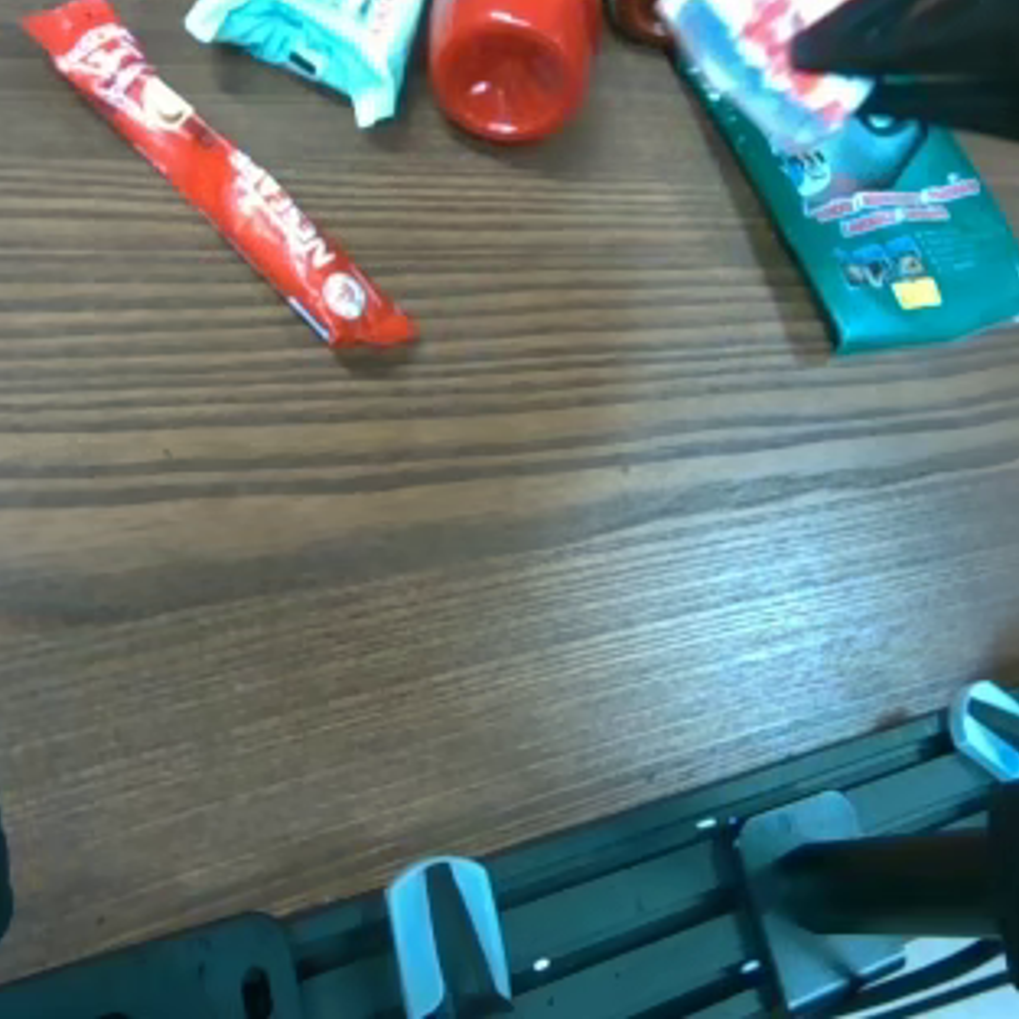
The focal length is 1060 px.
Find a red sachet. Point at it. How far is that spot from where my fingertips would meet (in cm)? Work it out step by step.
Where the fingertips would meet: at (503, 809), depth ≈ 9.5 cm
Red sachet: at (232, 190), depth ≈ 33.0 cm
Forward = object depth - fingertip depth = 33.0 - 9.5 = 23.5 cm
Right of the fingertips ≈ -8.7 cm
Down from the fingertips ≈ -11.0 cm
Distance = sqrt(forward^2 + right^2 + down^2) = sqrt(23.5^2 + (-8.7)^2 + (-11.0)^2) = 27.4 cm
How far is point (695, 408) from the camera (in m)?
0.388
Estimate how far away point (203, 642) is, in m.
0.289
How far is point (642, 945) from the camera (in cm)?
28.8
